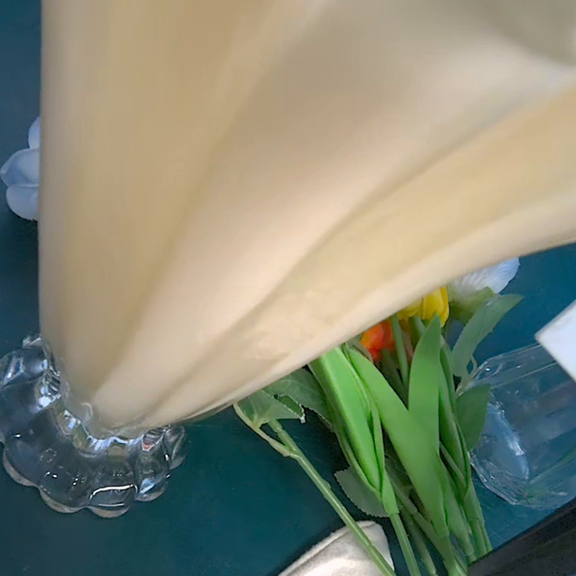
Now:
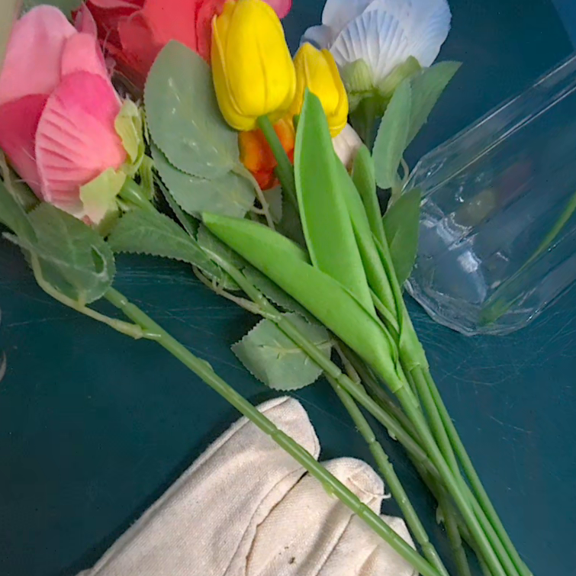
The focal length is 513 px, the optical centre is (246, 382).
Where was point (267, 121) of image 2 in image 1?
[395, 317]
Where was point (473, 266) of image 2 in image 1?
[519, 451]
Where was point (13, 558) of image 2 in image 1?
out of view
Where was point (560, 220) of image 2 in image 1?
out of view
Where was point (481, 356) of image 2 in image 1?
[521, 523]
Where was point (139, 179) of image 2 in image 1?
hidden
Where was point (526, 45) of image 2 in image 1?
[569, 277]
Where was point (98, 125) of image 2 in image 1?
hidden
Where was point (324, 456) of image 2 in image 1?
out of view
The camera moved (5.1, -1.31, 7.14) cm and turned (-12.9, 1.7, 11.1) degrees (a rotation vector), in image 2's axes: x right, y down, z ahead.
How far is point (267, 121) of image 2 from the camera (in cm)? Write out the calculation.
In image 1: (395, 317)
Lens distortion: small, but non-square pixels can throw off triangulation
Depth ≈ 21.2 cm
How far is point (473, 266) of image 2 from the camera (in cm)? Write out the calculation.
In image 1: (519, 451)
Lens distortion: small, but non-square pixels can throw off triangulation
Depth ≈ 26.8 cm
